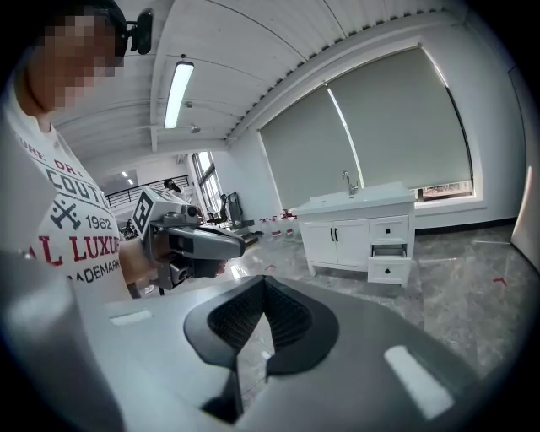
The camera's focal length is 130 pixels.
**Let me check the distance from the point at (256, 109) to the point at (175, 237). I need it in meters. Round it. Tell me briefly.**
About 3.1 meters, straight-line.

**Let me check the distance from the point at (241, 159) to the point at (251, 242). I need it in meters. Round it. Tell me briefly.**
About 2.2 meters, straight-line.

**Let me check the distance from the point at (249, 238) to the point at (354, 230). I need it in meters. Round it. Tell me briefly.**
About 2.7 meters, straight-line.

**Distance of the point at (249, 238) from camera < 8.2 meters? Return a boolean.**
True

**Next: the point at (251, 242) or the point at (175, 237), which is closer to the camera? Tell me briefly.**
The point at (175, 237) is in front.

